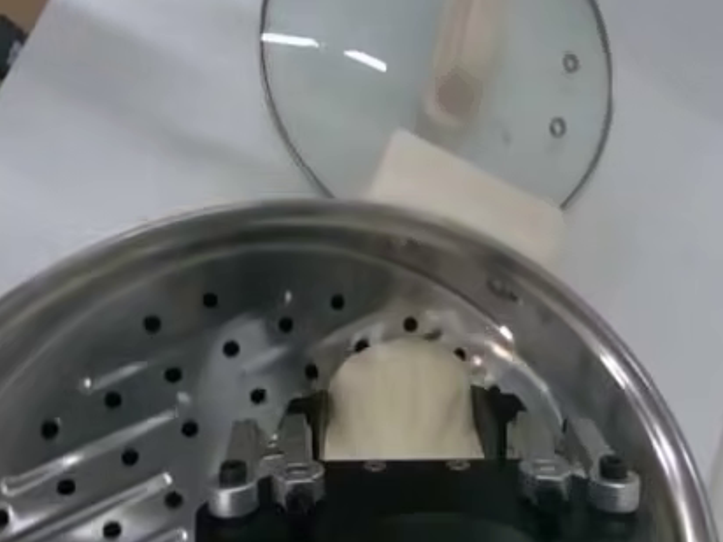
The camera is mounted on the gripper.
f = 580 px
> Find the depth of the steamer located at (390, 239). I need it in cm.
25.5 centimetres.
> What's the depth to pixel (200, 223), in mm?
245 millimetres.
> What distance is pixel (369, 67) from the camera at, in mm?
435 millimetres.
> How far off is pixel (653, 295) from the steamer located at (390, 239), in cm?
31.4 centimetres.
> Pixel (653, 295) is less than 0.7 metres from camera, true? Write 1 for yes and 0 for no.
1
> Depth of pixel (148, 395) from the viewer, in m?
0.257 metres.
